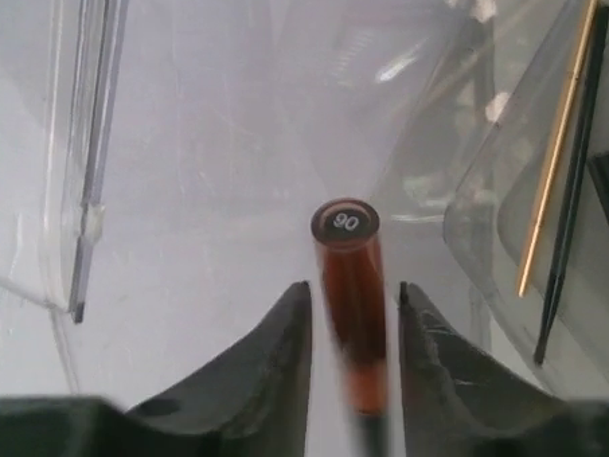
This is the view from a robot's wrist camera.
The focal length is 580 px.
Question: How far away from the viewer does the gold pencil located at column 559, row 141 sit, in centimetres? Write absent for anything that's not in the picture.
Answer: Around 26.6 centimeters.

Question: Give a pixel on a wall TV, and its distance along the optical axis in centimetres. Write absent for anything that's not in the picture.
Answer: absent

